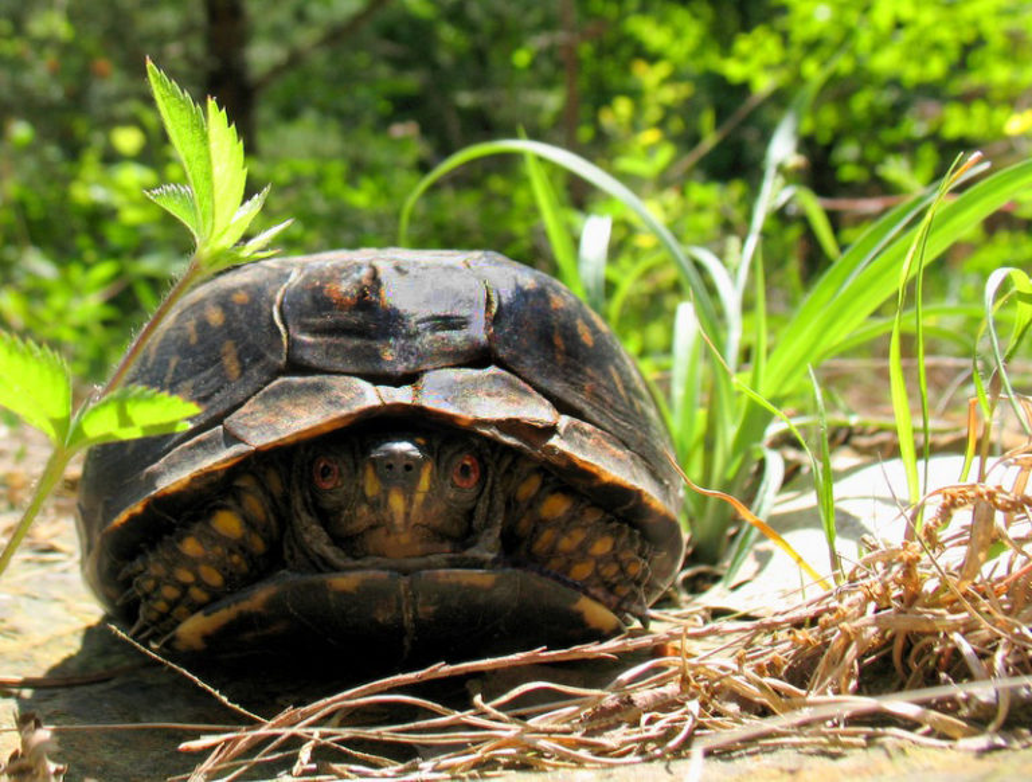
Which one is deeper in the image, the serrated leaf at x=187, y=140 or the turtle shell?
the turtle shell

